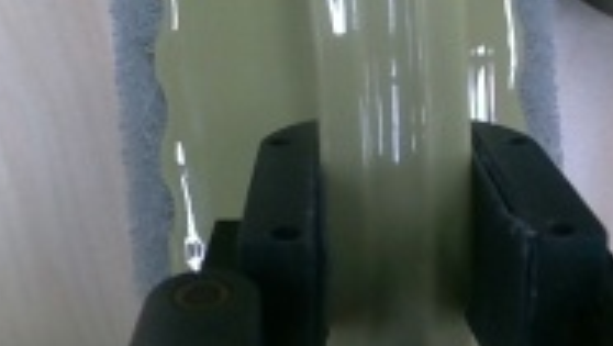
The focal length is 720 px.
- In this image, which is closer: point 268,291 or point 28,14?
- point 268,291
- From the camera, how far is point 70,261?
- 226 millimeters
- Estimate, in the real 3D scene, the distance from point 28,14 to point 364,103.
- 151 millimeters
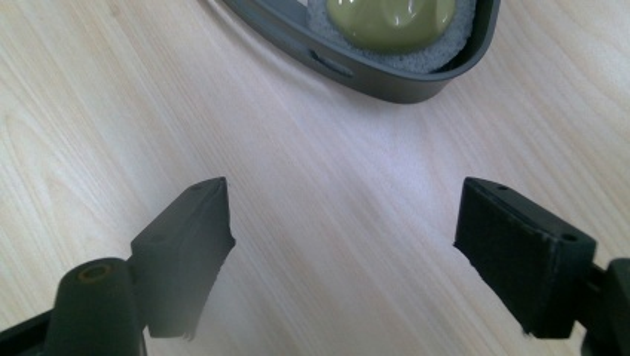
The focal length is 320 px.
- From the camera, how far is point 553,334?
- 69 millimeters
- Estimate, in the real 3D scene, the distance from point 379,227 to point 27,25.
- 220 millimeters
